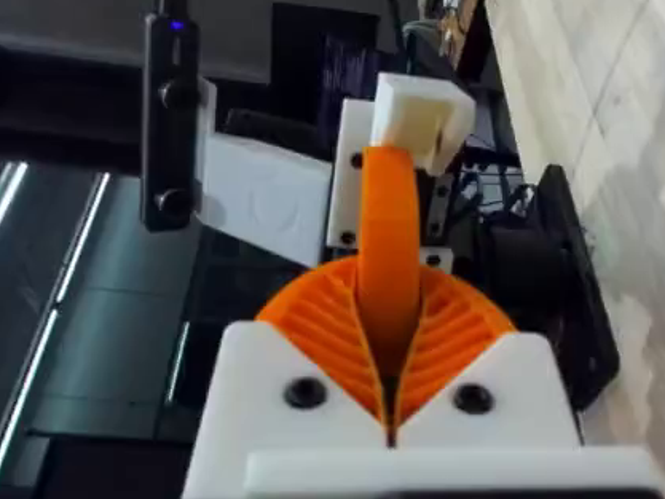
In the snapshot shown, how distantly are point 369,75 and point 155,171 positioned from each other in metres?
0.882

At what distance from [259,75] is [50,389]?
207.6cm

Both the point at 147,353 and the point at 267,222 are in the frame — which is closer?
the point at 267,222

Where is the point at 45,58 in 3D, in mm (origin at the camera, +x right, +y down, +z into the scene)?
(-1553, -1044, 3265)

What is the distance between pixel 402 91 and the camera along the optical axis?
0.724 ft

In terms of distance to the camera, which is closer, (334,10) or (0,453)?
(334,10)

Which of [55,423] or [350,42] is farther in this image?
[55,423]

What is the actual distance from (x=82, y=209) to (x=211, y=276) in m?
1.034

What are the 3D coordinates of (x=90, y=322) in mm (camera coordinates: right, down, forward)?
(-1427, 433, 3587)

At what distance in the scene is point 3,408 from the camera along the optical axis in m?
2.953

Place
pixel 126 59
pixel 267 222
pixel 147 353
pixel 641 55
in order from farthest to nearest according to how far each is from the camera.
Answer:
pixel 147 353, pixel 126 59, pixel 641 55, pixel 267 222

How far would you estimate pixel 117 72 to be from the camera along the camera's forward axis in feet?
11.158

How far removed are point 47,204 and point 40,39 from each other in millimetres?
931

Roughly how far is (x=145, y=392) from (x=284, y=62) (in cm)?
226.4

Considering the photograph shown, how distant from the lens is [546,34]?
55.1cm

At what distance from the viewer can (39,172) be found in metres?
3.523

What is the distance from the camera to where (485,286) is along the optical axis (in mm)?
405

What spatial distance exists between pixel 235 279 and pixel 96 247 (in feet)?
3.146

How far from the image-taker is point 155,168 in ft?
1.141

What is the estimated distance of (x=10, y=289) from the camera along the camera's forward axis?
3.227m

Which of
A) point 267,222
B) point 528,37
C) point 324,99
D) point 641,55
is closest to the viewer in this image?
point 267,222

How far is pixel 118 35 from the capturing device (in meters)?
3.158

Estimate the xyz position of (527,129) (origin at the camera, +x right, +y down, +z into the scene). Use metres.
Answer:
(0.199, -0.123, 0.581)
